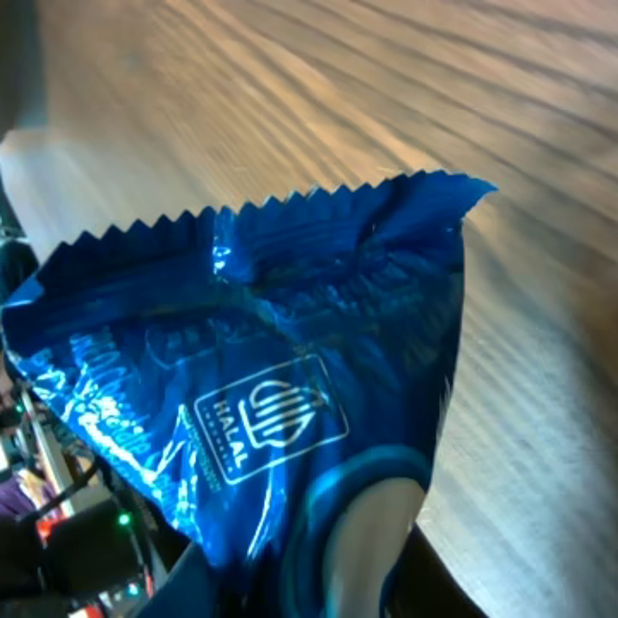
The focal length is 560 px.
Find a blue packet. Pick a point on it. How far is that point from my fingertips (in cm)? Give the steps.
Where the fingertips would meet: at (309, 511), depth ≈ 9.5 cm
Blue packet: at (234, 337), depth ≈ 7.8 cm
Forward = object depth - fingertip depth = 7.8 - 9.5 = -1.7 cm
Right of the fingertips ≈ -1.1 cm
Down from the fingertips ≈ -3.1 cm
Straight-line distance = sqrt(forward^2 + right^2 + down^2) = sqrt((-1.7)^2 + (-1.1)^2 + (-3.1)^2) = 3.7 cm
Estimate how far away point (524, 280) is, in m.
0.117
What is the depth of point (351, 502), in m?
0.068
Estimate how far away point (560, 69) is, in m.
0.100
